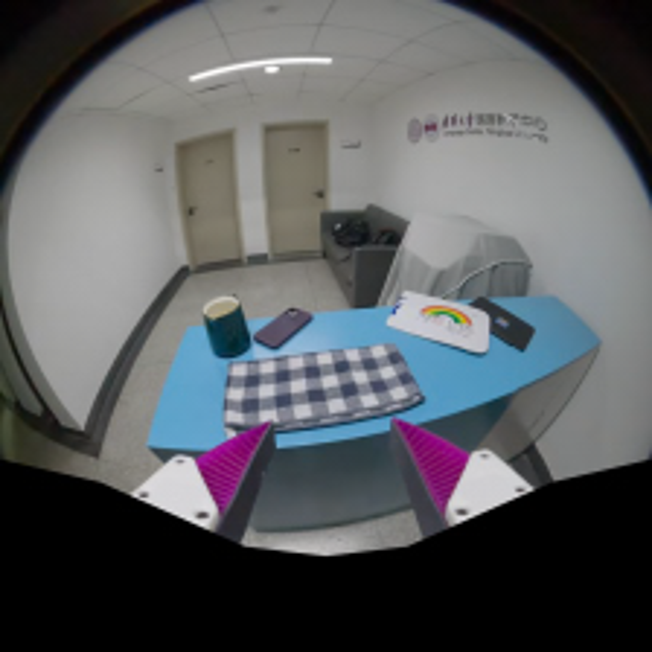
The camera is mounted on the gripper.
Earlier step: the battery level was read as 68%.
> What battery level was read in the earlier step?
The battery level was read as 68%.
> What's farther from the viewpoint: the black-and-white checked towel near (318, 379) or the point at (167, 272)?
The point at (167, 272).
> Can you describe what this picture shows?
A gripper with magenta pads faces a blue table holding a checked cloth, a dark green mug, a phone-like object and a white item with a rainbow, in a white room with two doors and a grey sofa.
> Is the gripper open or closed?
The gripper is open.
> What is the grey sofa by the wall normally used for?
It is normally used for sitting on.
